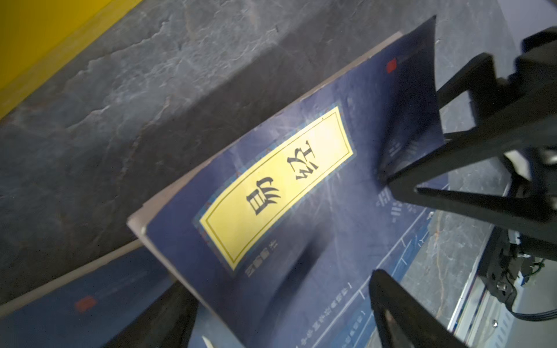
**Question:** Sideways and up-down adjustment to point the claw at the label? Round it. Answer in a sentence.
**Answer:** Shift it 1 cm to the left and 4 cm up.

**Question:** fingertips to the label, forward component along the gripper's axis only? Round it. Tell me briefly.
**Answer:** 2 cm in the pointing direction.

